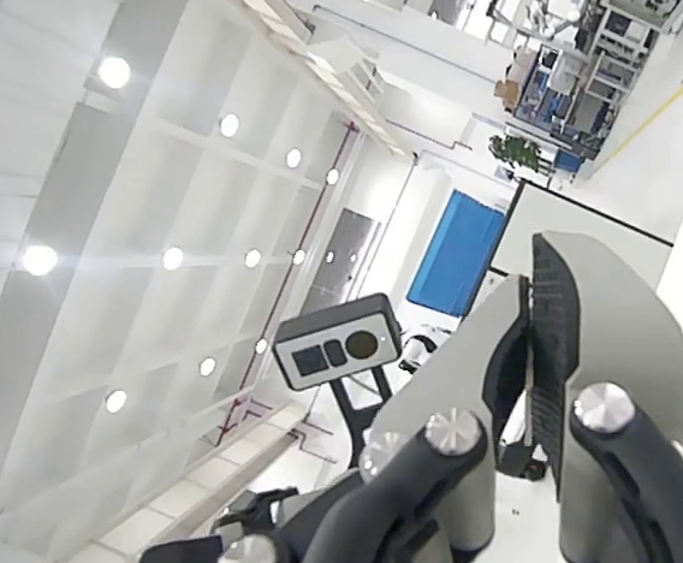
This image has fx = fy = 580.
Query: Which sits closer to the camera, the surface at x=427, y=0 or the surface at x=506, y=237, in this frame? Answer in a sentence.
Result: Weighing the surface at x=427, y=0 against the surface at x=506, y=237 for camera distance, the nearer is the surface at x=506, y=237.
Query: Which sits closer to the camera, the surface at x=70, y=280 or the surface at x=556, y=128, in this frame? Answer in a sentence.
Result: Weighing the surface at x=70, y=280 against the surface at x=556, y=128 for camera distance, the nearer is the surface at x=70, y=280.
Query: Which sits closer to the camera, the surface at x=352, y=227 or the surface at x=191, y=309, in this frame? Answer in a sentence.
Result: Weighing the surface at x=352, y=227 against the surface at x=191, y=309 for camera distance, the nearer is the surface at x=191, y=309.
Query: distance camera the surface at x=34, y=214
Answer in a sentence.
Result: Measured from the camera, the surface at x=34, y=214 is 12.5 feet away.
Query: need distance the surface at x=34, y=214 to the surface at x=506, y=237
Answer in a sentence.
Result: The direct distance between the surface at x=34, y=214 and the surface at x=506, y=237 works out to 10.0 feet.
Query: Say how far the surface at x=70, y=280 is from the surface at x=427, y=0. Answer in a sentence.
Result: As the crow flies, the surface at x=70, y=280 to the surface at x=427, y=0 is 14.0 feet.
